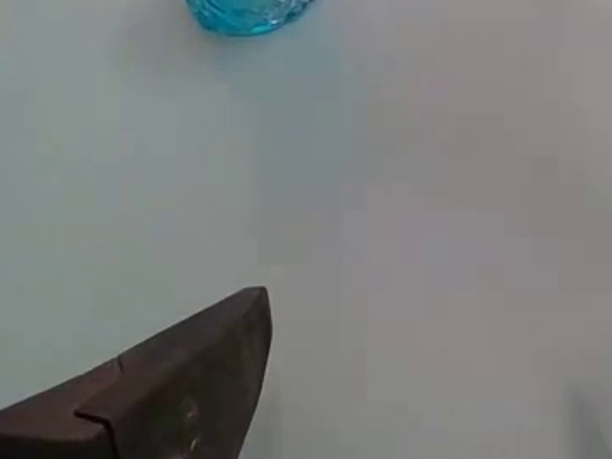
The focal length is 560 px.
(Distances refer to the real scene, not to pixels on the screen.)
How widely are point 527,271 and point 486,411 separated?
40mm

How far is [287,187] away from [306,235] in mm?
19

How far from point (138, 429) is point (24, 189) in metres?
0.161

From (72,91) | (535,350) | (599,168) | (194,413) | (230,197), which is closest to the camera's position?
(194,413)

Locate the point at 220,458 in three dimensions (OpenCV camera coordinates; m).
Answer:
(-0.013, 0.035, 0.089)

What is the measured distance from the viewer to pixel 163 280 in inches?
6.88

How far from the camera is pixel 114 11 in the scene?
0.242 metres

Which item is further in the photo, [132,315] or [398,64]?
[398,64]

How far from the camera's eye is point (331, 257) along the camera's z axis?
0.165 meters

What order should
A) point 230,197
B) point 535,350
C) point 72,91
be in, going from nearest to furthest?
point 535,350 < point 230,197 < point 72,91

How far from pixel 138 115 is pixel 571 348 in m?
0.165

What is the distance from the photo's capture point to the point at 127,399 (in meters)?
0.068

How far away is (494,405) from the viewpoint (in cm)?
13.3

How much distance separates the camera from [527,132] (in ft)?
0.555

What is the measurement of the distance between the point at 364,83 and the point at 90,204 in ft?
0.328

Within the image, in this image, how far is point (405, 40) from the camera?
20.1 centimetres

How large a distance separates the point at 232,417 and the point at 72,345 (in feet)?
0.315

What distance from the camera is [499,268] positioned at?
15.0cm

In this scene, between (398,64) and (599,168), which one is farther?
(398,64)

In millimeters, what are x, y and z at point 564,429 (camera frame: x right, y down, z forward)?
(62, 48, 126)

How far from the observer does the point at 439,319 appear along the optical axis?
14.7 cm

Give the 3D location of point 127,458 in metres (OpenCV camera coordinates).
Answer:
(-0.019, 0.025, 0.065)
